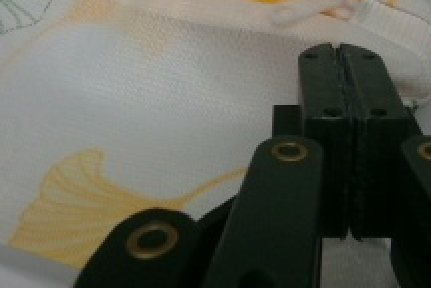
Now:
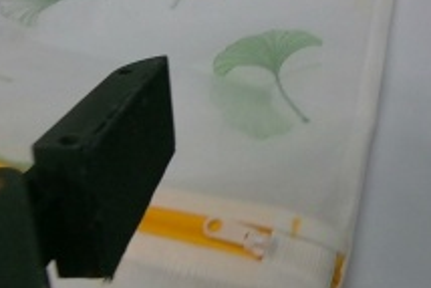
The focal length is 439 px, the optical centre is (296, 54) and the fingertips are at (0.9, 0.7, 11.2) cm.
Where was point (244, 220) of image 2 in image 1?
out of view
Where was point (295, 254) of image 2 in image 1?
[391, 22]
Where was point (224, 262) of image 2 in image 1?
[299, 19]
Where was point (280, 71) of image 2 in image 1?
out of view
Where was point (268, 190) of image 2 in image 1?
out of view
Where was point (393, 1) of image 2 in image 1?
out of view
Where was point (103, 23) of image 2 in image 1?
out of view
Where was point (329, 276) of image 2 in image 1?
out of view
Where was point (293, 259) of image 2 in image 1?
[389, 26]
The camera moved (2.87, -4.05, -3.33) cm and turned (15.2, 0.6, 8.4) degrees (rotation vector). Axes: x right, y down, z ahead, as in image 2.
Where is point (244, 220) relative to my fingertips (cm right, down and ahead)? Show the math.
Same point in image 1: out of view, so can't triangulate
Depth by eye: about 17.3 cm
Right of the camera = (x - centre x) * depth / focal length = (244 - 296) * 17.3 / 439 = -2.0 cm
Down from the camera = (y - centre y) * depth / focal length = (220 - 54) * 17.3 / 439 = 6.5 cm
From the fingertips = (right, down, depth) - fingertips = (-2.0, 6.5, 17.3) - (0.9, 0.7, 11.2) = (-2.9, 5.8, 6.1) cm
Would closing now pinch that exact spot? no
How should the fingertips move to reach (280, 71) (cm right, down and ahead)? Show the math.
Same point in image 1: out of view, so can't triangulate
Depth by eye: about 22.9 cm
Right of the camera = (x - centre x) * depth / focal length = (280 - 296) * 22.9 / 439 = -0.8 cm
Down from the camera = (y - centre y) * depth / focal length = (71 - 54) * 22.9 / 439 = 0.9 cm
From the fingertips = (right, down, depth) - fingertips = (-0.8, 0.9, 22.9) - (0.9, 0.7, 11.2) = (-1.7, 0.2, 11.7) cm
Would closing now pinch that exact spot? no
